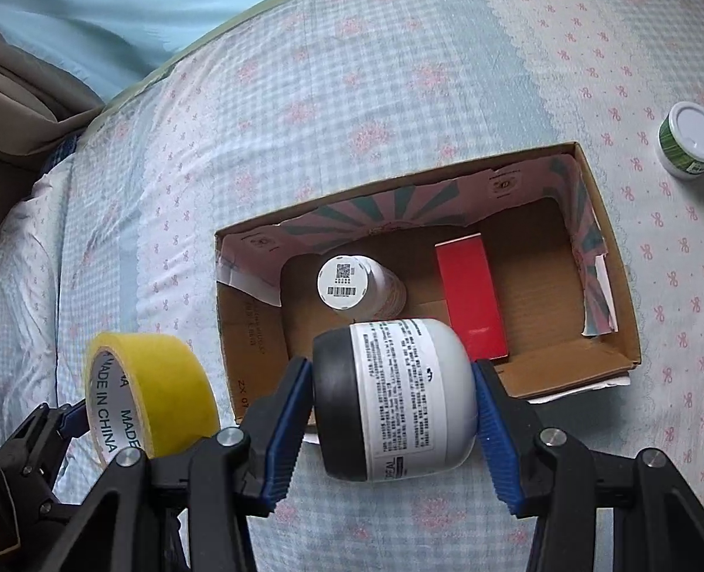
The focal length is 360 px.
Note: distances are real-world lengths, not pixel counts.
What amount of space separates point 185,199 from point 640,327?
1.780 feet

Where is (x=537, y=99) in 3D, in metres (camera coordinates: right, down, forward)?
(0.174, -0.179, 0.280)

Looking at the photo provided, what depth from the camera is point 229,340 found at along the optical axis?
0.957 feet

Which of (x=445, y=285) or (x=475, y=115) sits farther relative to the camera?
(x=475, y=115)

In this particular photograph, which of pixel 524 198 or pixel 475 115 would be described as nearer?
pixel 524 198

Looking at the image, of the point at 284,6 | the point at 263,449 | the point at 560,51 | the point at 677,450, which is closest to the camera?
the point at 263,449

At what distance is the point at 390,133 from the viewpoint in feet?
1.109

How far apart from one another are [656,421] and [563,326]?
131mm

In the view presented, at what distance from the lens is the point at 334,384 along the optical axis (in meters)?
0.103

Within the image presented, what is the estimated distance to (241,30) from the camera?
18.05 inches

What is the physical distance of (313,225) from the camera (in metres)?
0.292

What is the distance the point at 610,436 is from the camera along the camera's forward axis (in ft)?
0.760

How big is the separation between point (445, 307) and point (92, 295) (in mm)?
591

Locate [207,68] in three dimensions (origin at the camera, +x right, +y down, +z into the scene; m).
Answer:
(-0.246, -0.347, 0.477)

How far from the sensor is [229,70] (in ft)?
1.491

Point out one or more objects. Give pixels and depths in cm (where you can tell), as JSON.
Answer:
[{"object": "white lid", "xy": [689, 140]}, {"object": "barcode cap", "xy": [354, 286], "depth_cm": 24.0}, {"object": "black lid", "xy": [341, 403], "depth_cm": 10.0}, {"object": "red carton", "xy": [469, 291], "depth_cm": 26.4}]

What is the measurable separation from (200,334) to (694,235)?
0.545 m

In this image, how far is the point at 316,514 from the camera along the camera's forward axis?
0.329m
